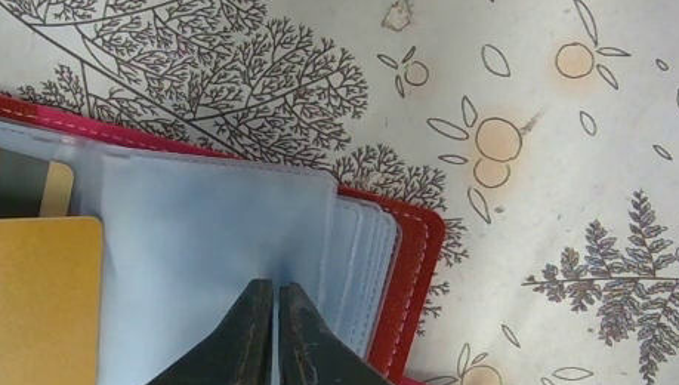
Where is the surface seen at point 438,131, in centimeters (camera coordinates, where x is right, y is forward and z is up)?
(2.3, 15.3, 1.4)

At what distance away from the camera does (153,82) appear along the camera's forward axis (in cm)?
15.1

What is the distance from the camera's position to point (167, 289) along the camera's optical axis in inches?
5.73

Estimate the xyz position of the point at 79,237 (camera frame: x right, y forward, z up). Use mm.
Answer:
(-58, 137, -10)

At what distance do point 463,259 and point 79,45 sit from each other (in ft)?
0.347

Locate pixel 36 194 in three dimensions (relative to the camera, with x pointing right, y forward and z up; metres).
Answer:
(-0.071, 0.142, 0.000)

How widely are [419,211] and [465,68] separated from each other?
1.35 inches

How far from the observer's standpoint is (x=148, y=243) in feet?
0.473

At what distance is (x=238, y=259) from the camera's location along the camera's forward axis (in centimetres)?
14.6

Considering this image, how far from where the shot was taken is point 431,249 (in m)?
0.155

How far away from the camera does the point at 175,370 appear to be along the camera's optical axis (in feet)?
0.292

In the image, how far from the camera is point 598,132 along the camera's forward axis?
15.3 cm

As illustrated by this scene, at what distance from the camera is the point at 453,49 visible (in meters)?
0.151

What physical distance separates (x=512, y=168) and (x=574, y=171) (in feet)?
0.047

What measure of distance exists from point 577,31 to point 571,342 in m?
0.073

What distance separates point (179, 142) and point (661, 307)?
0.122 metres

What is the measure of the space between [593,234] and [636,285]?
0.64 inches

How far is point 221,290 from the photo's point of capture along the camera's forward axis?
0.480 feet
